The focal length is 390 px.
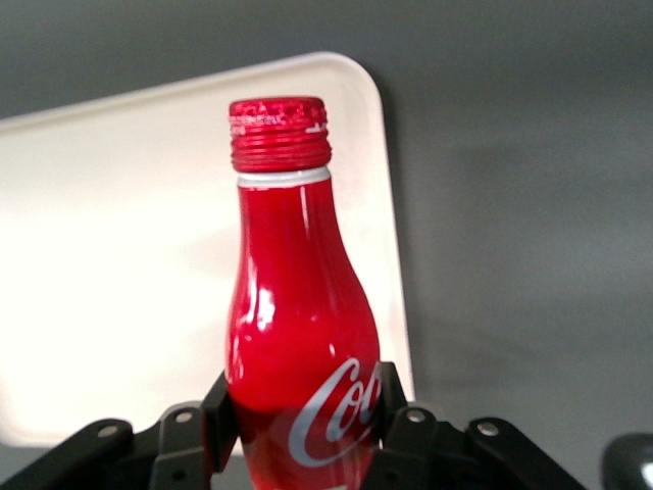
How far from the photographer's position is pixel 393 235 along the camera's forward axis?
253mm

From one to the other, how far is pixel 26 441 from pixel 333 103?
40.2cm

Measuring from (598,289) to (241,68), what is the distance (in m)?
0.261

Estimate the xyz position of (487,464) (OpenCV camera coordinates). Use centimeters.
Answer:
(3.7, 5.2, 9.3)

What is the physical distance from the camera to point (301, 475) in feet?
0.375

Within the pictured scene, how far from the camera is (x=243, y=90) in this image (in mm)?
260

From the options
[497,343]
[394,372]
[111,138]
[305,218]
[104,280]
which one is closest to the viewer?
[305,218]

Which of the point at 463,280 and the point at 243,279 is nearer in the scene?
the point at 243,279

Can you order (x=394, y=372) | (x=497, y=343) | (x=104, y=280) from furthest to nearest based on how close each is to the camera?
(x=104, y=280), (x=497, y=343), (x=394, y=372)

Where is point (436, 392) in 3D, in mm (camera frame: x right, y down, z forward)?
(71, 99, 264)

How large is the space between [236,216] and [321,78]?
0.109m

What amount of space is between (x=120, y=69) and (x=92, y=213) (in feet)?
0.357

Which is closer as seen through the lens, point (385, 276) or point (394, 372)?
point (394, 372)

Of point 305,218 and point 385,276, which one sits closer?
point 305,218

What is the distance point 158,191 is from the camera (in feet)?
0.936

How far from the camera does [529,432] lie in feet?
0.834

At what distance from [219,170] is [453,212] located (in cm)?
15.9

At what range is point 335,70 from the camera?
24.5cm

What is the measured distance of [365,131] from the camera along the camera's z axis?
24.6 centimetres

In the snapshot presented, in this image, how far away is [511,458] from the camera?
0.288 ft

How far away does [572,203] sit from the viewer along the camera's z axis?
0.227 meters

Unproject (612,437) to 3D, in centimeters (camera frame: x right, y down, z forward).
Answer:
(17.5, 11.9, 24.2)

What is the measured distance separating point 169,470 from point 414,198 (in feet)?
0.666
